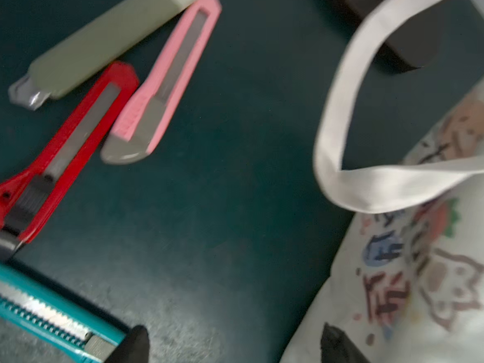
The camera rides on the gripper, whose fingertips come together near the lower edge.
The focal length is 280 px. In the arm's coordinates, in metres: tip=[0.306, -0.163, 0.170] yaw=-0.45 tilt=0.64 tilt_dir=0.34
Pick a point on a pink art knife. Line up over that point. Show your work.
Pink art knife: at (145, 117)
Spot straight below the gripper: (150, 247)
Error right in the image ≈ -0.005 m
Error up in the image ≈ 0.100 m
Image right, in the arm's axes = (cos(yaw), sin(yaw)) = (cos(-0.45), sin(-0.45)) = (0.900, -0.435)
Image up, in the arm's axes = (-sin(yaw), cos(yaw)) = (0.435, 0.900)
Move = error right × image right + error up × image up = -0.005 × (0.900, -0.435) + 0.100 × (0.435, 0.900) = (0.039, 0.092) m
Target = tip + move = (0.306, -0.163) + (0.039, 0.092) = (0.345, -0.071) m
Length of the move = √(0.039² + 0.092²) = 0.100 m
Lined up before the move (within 0.02 m)? 0.100 ≥ 0.02, so no
